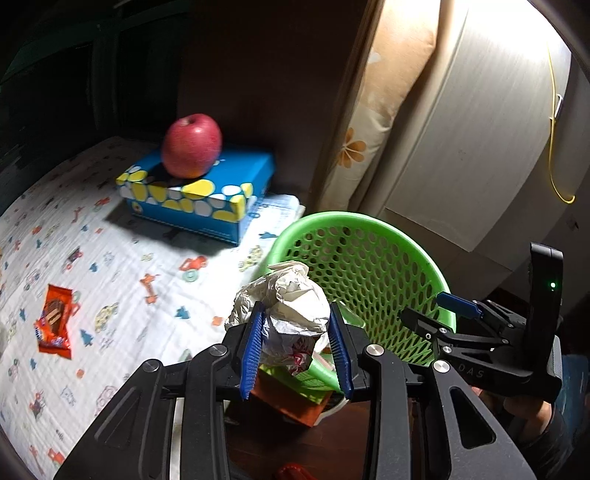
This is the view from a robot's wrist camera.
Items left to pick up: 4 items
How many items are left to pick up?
4 items

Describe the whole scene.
A black gripper reaches over a bed or table covered with a white printed sheet, where an apple sits on a blue patterned box and a small red packet lies nearby. A green perforated basket stands next to the sheet, with crumpled silvery material in front of it. A second black gripper comes in from the right, and there is a curtain in the background.

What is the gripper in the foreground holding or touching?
It has a crumpled silvery wrapper between its two jaws.

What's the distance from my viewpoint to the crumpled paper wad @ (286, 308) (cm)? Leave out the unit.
10.9

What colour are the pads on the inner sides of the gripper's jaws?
Blue

